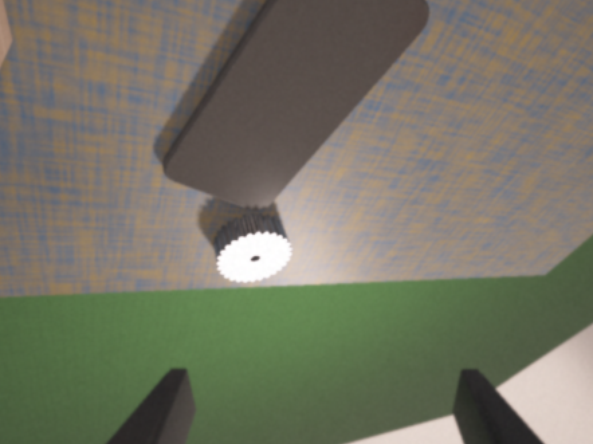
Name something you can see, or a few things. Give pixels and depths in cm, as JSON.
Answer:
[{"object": "gear", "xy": [251, 247], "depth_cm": 27.1}, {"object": "phone", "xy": [294, 81], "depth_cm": 20.3}]

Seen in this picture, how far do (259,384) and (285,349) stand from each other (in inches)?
17.17

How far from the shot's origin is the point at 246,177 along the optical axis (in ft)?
0.787

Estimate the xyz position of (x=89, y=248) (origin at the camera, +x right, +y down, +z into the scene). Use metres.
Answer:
(-0.136, 0.018, 0.256)

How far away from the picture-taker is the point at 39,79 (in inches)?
6.96

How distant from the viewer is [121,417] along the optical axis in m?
2.182

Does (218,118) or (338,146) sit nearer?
(218,118)

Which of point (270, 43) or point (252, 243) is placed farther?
point (252, 243)

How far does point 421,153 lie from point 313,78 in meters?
0.117

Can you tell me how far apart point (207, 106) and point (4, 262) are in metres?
0.166

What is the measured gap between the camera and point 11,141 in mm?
193

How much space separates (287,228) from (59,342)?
63.01 inches

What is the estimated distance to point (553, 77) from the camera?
0.264 m

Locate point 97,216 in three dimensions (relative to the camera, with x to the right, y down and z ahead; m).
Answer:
(-0.122, -0.003, 0.239)

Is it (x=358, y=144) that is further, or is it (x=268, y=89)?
(x=358, y=144)

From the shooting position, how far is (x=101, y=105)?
0.192 meters

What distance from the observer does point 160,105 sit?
20.0 centimetres

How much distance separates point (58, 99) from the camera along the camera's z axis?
185 millimetres
